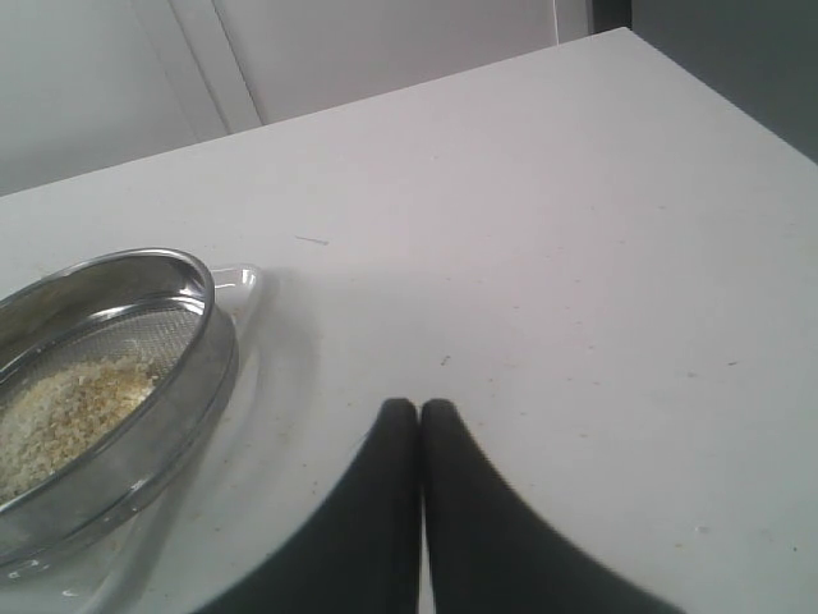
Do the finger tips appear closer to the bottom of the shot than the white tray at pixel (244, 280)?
Yes.
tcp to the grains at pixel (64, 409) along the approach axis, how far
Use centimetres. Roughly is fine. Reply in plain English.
Around 20 cm to go.
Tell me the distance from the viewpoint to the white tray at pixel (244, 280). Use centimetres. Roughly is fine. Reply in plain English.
Estimated at 45 cm.
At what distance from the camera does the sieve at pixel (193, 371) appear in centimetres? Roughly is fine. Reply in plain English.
Approximately 32 cm.
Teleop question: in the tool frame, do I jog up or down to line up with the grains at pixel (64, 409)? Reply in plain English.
For pointing at the grains at pixel (64, 409), the required vertical shift in gripper coordinates is down.
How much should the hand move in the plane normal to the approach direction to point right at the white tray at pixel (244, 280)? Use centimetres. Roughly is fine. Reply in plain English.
The gripper should go 11 cm left and 8 cm down.
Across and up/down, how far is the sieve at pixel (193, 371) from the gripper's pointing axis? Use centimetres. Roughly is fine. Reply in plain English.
Aligning the claw with the sieve at pixel (193, 371) in gripper coordinates takes 11 cm left and 8 cm down.
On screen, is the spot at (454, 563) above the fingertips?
No.
